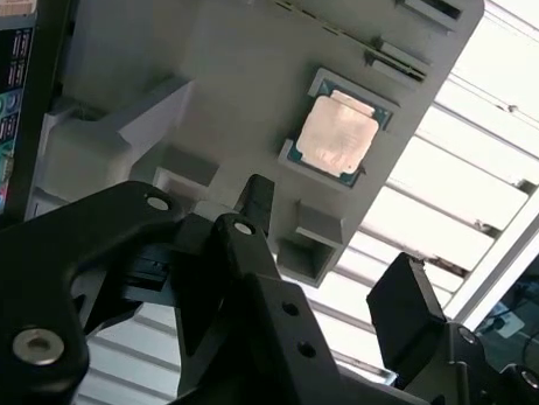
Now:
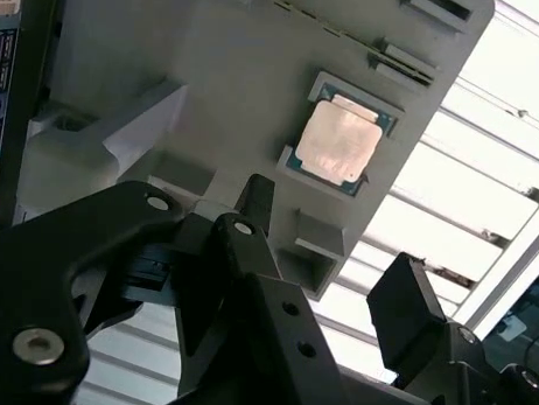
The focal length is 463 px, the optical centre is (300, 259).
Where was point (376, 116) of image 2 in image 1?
[372, 110]
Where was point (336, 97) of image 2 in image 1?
[335, 92]
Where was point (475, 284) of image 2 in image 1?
[468, 273]
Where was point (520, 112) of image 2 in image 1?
[511, 107]
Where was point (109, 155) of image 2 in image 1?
[124, 144]
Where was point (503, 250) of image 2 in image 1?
[494, 240]
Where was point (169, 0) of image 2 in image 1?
[177, 0]
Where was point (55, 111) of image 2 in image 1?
[69, 105]
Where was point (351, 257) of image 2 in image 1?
[349, 246]
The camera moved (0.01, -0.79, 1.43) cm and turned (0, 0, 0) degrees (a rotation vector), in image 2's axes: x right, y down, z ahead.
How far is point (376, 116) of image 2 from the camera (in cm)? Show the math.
Same point in image 1: (372, 110)
Lens distortion: small
With the camera's turn undone = (372, 110) rotated by (0, 0, 0) degrees = (372, 110)
Disparity in y = 110 - 116 = -6 px, too small to triangulate
Depth ≈ 26.9 cm
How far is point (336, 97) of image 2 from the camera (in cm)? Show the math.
Same point in image 1: (335, 92)
Lens distortion: small
With the camera's turn undone = (335, 92) rotated by (0, 0, 0) degrees = (335, 92)
Disparity in y = 92 - 97 = -5 px, too small to triangulate
Depth ≈ 26.4 cm
